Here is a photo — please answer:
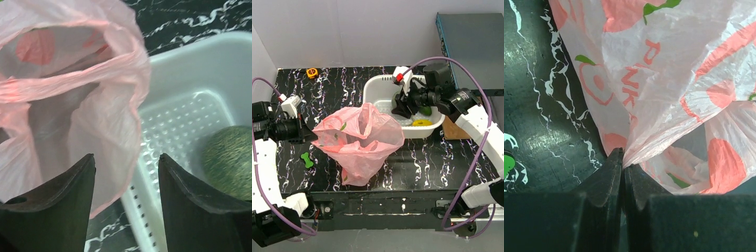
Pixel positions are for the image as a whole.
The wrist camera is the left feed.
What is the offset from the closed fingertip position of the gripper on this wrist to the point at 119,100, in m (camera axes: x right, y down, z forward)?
(-0.007, -0.049, 0.108)

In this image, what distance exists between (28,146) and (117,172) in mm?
104

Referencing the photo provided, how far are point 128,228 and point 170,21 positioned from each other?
42.6 centimetres

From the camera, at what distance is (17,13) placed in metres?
0.20

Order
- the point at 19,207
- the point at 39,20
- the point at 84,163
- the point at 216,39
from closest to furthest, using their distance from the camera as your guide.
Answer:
the point at 19,207, the point at 84,163, the point at 39,20, the point at 216,39

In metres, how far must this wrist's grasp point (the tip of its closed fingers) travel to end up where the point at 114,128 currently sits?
0.12

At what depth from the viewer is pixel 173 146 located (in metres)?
0.43

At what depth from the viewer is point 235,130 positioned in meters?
0.35

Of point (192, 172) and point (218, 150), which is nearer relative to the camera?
point (218, 150)

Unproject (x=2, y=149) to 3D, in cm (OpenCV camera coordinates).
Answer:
(-12.1, 2.3, 22.4)

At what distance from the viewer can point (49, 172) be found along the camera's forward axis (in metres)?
0.42

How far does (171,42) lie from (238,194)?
0.32 meters

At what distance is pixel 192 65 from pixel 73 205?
0.33 m

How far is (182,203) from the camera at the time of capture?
0.08 m

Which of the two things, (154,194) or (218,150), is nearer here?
(218,150)

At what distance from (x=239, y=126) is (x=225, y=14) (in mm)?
285

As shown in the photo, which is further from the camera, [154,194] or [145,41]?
[145,41]

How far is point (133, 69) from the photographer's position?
22.2 centimetres

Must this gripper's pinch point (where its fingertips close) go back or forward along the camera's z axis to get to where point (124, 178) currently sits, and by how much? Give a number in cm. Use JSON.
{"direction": "forward", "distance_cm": 11.7}

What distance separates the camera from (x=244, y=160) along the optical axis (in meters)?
0.32

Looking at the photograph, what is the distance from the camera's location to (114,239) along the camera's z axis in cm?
40.3

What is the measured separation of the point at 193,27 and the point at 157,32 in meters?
0.08

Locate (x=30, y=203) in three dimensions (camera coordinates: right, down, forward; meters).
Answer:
(-0.030, 0.024, 0.070)

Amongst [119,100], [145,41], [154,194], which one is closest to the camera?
[119,100]

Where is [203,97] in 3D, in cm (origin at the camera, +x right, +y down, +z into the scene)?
(15.6, -5.6, 45.4)

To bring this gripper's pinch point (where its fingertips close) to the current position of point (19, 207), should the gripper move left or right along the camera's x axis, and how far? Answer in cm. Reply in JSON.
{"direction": "left", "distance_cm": 3.1}

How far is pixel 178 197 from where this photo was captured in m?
0.09
